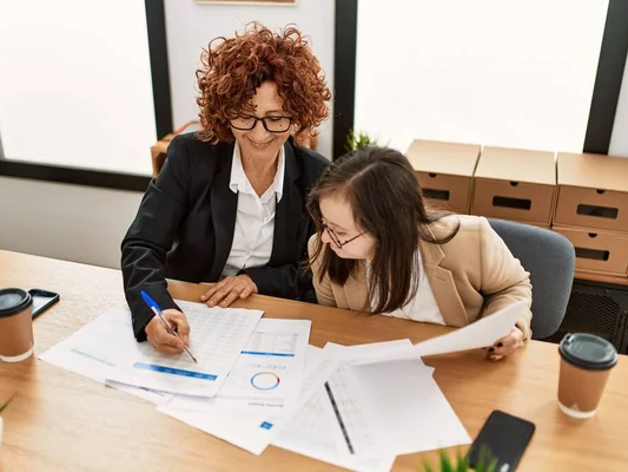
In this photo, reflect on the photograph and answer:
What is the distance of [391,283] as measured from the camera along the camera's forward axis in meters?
1.28

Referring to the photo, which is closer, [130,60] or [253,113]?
[253,113]

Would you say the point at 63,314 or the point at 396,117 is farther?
the point at 396,117

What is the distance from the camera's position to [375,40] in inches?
98.8

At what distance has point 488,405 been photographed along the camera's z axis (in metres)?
1.07

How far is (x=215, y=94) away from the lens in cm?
151

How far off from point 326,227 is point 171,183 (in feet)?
1.80

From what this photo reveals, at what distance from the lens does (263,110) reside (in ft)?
4.89

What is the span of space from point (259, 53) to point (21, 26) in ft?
6.59

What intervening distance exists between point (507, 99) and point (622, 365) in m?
1.51

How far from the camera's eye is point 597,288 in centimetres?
216

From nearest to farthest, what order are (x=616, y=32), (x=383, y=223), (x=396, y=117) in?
(x=383, y=223), (x=616, y=32), (x=396, y=117)

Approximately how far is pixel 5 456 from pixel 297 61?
1.05 metres

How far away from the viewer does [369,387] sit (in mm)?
1110

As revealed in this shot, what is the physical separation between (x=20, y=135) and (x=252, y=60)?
221 centimetres

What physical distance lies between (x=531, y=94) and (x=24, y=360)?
2043mm

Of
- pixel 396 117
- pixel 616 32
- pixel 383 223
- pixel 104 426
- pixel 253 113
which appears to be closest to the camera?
pixel 104 426

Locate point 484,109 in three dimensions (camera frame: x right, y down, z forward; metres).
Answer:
(0.69, -0.51, 2.48)

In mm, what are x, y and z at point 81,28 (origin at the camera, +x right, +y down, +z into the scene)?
(-1082, -964, 2828)

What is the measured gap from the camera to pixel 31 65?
118 inches

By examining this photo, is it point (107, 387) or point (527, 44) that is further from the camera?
point (527, 44)

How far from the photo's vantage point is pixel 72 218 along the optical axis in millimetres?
3225

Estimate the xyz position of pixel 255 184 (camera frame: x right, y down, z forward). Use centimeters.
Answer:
(-16, -14, 167)
